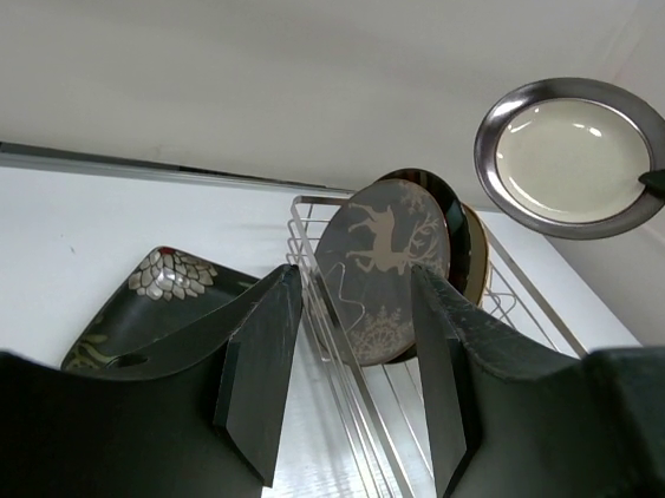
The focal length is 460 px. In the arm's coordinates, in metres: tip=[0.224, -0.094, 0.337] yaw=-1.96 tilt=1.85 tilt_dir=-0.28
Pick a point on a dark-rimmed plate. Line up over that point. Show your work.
Dark-rimmed plate: at (454, 205)
Going straight down, the gripper lands: below the image
Error right in the image: about 0.135 m
Error up in the image: about 0.278 m
Image right, in the arm's axes = (cos(yaw), sin(yaw)) = (cos(-1.96), sin(-1.96)) = (-0.379, -0.925)
Image up, in the arm's axes = (-sin(yaw), cos(yaw)) = (0.925, -0.379)
Move = error right * image right + error up * image up = 0.135 * (-0.379, -0.925) + 0.278 * (0.925, -0.379) = (0.206, -0.230) m
Target = tip + move = (0.224, -0.094) + (0.206, -0.230) = (0.430, -0.324) m
Length of the move = sqrt(0.206^2 + (-0.230)^2) = 0.309 m
Lined up already (within 0.02 m)? 0.309 >= 0.02, so no
